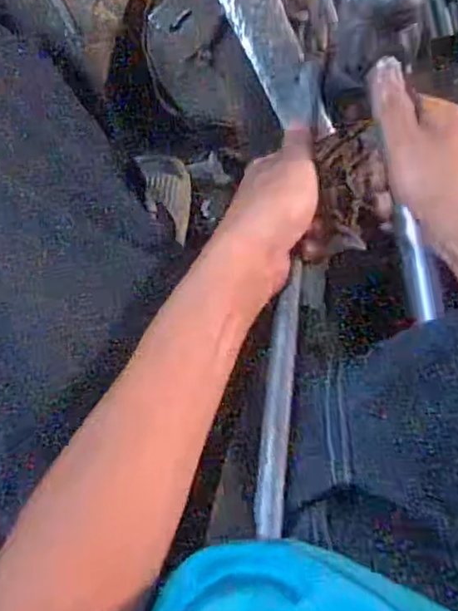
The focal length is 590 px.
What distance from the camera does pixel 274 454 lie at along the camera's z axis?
1.196 ft

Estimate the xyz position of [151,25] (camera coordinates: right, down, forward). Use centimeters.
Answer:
(-8.4, -30.6, 60.6)

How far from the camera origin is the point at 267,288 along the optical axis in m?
0.373

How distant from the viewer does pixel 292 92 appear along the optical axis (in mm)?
458

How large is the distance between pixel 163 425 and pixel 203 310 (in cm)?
6.8

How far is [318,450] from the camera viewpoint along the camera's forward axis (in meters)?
0.379

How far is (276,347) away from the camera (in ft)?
1.249

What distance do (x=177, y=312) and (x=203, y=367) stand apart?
35 millimetres

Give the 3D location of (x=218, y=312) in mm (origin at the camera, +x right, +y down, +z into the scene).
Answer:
(-8, 3, 358)

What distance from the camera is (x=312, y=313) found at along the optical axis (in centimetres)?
40.3

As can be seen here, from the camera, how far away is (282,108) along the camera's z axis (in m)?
0.460

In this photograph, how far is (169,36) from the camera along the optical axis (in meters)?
0.608

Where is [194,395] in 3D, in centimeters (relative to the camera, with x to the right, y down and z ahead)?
(-2.1, 4.9, 35.3)

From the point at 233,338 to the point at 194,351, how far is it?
0.086 ft

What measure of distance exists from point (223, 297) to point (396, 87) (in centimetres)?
18.6

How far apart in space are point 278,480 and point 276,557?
0.146 feet

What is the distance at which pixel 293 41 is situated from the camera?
45.8cm

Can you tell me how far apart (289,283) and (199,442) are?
0.113 m
